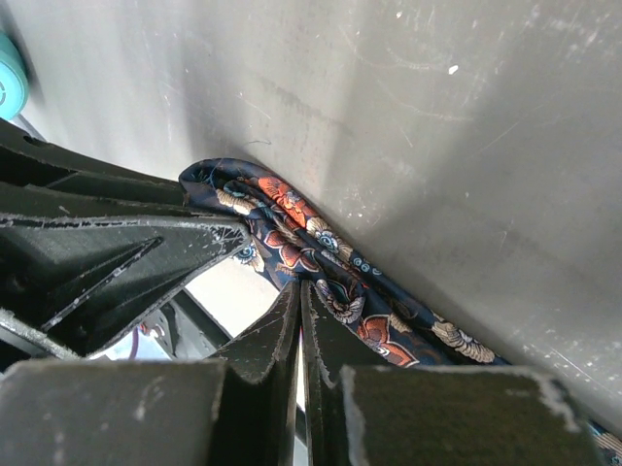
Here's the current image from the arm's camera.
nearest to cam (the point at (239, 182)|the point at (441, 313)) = The point at (441, 313)
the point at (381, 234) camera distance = 4.8 inches
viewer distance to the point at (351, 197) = 4.9 inches
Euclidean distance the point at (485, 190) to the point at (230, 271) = 6.1 inches
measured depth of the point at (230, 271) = 8.5 inches
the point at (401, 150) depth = 4.1 inches
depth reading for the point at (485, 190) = 3.6 inches
